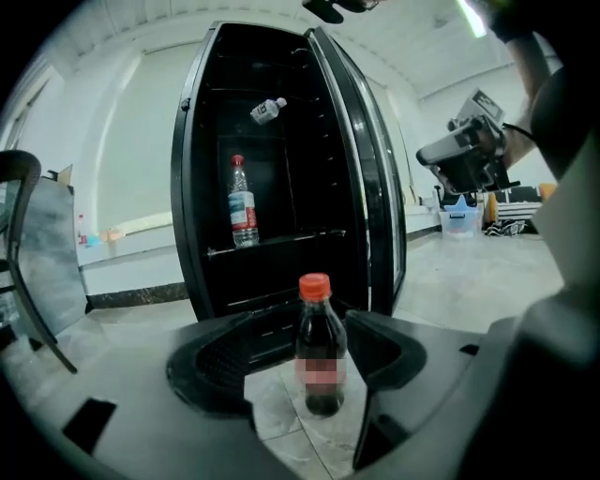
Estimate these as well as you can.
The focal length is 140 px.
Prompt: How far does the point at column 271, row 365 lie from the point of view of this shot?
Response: 23.3 cm

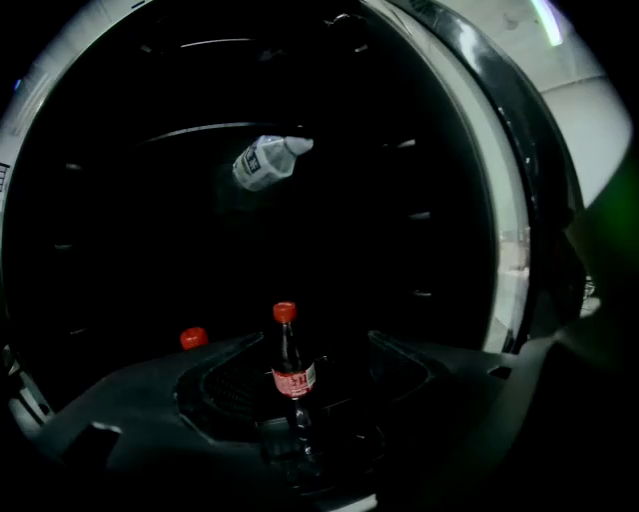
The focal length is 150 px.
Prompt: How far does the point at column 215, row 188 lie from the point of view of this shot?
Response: 26.7 cm

